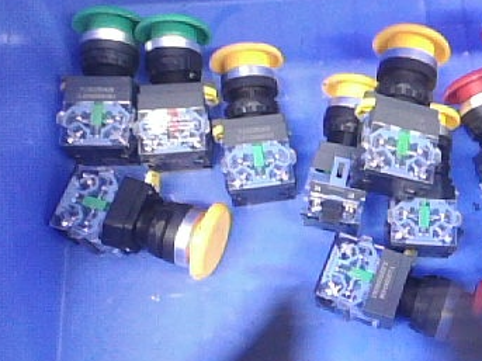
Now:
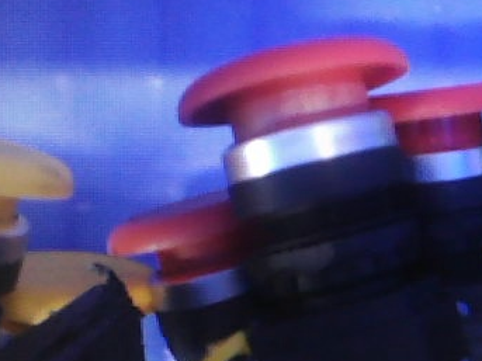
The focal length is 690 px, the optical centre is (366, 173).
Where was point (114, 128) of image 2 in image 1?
hidden
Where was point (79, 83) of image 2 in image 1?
hidden
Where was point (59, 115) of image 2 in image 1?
hidden
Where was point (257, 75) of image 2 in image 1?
out of view
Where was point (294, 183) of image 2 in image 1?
out of view
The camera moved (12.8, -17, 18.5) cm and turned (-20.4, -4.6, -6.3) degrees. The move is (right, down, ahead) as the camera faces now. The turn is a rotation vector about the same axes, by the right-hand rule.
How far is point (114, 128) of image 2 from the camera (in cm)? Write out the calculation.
Match in image 1: hidden, so can't triangulate
Estimated depth ≈ 15.9 cm
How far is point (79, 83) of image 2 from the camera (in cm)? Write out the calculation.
Match in image 1: hidden, so can't triangulate
Estimated depth ≈ 15.9 cm
